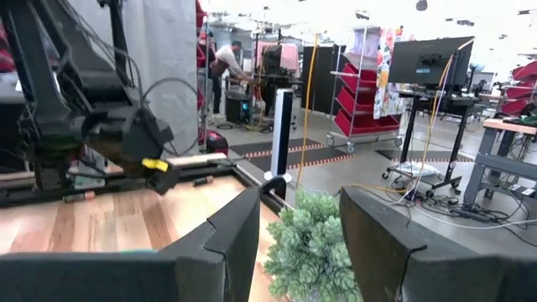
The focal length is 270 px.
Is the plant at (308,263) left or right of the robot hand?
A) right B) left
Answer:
A) right
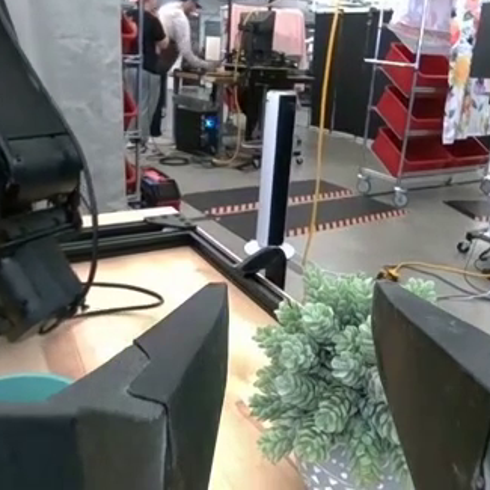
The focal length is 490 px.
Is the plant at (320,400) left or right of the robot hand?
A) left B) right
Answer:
B) right
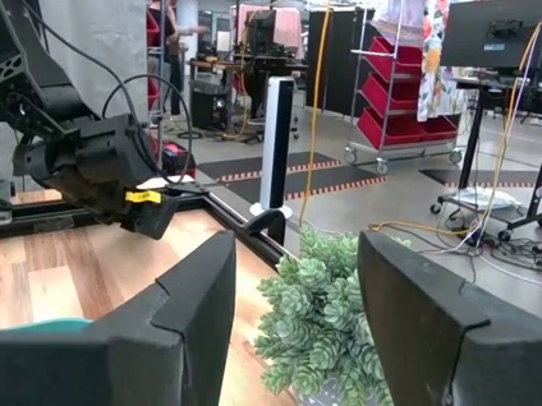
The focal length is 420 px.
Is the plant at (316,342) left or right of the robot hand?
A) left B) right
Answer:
B) right
